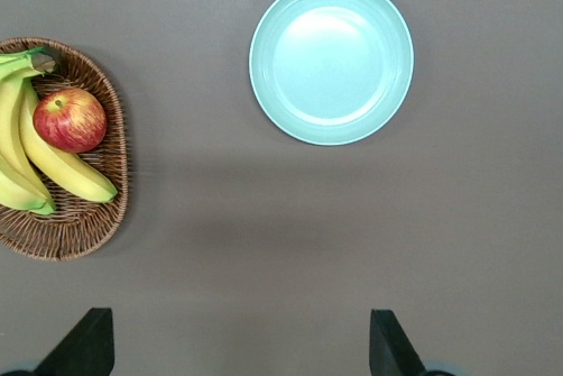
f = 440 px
(1) Choose which is longer in real life, the pale mint plate at (332, 51) or the red apple.
Solution: the pale mint plate
(2) The wicker basket at (81, 227) is fixed in place; which horizontal direction should the pale mint plate at (332, 51) be shifted to reach it?
Solution: left
(3) Which direction on screen, down or up, brings the red apple to the pale mint plate at (332, 51)?
Solution: up
